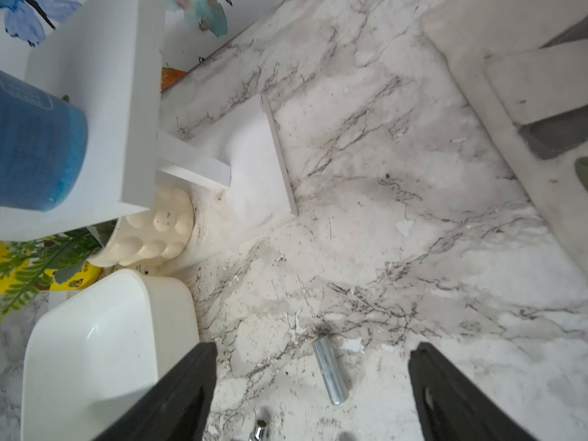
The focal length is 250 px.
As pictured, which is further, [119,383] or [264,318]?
[119,383]

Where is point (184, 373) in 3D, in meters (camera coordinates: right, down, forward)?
(-0.035, 0.046, 0.082)

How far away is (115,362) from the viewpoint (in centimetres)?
35.2

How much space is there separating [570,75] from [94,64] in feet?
1.058

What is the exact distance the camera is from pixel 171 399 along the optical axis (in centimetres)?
7.5

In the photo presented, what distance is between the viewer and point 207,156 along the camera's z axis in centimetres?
26.2

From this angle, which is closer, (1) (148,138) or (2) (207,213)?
(1) (148,138)

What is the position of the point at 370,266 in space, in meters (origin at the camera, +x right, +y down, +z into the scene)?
(0.069, 0.039, 0.220)

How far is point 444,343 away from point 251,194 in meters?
0.216

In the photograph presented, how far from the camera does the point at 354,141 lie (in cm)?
24.6

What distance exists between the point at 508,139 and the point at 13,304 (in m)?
0.377

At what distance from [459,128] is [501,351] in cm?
16.5

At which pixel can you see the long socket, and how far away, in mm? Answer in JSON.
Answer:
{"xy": [330, 370], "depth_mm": 213}

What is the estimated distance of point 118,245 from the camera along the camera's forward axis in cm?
24.1

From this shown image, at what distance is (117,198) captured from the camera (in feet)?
0.405

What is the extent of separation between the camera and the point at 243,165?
285mm

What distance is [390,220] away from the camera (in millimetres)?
218

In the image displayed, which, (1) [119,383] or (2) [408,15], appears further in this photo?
(1) [119,383]
